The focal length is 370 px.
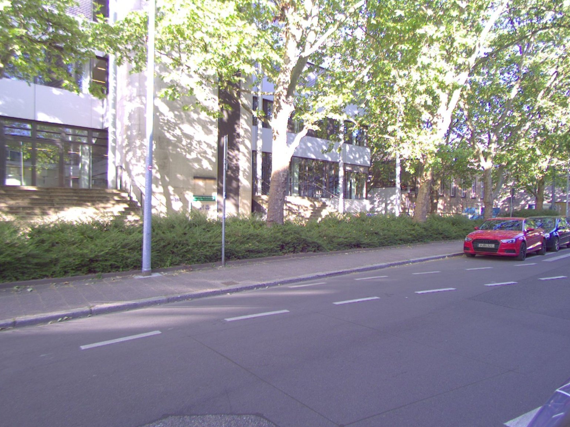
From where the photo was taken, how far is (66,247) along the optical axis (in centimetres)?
746

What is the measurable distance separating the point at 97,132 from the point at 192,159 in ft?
32.6

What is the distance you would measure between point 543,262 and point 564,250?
484cm

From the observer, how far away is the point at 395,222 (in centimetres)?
1613

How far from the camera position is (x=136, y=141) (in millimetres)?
16257

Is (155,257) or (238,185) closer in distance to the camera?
(155,257)

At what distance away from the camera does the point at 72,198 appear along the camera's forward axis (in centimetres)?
1391

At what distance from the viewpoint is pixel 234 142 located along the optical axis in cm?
1914

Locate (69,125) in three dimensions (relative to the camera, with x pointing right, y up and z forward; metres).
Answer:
(-11.03, 4.33, 18.39)

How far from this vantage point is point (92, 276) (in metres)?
7.35

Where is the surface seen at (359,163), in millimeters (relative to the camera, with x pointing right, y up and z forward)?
(6912, 4488, 34075)

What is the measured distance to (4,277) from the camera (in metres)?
6.55

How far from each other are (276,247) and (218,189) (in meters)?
8.74

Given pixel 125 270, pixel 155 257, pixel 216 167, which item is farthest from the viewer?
pixel 216 167

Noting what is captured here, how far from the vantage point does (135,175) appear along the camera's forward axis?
16.3m

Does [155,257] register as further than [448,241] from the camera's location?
No

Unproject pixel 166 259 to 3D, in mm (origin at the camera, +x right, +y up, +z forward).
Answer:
(-2781, -1032, 8535)

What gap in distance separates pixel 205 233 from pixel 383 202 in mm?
37319

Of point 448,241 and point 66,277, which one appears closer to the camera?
point 66,277

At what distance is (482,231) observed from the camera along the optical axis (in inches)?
513

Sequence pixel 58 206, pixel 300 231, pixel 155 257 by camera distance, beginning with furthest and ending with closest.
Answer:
pixel 58 206 > pixel 300 231 > pixel 155 257

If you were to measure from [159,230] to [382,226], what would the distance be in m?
8.98

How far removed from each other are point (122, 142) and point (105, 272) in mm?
10725
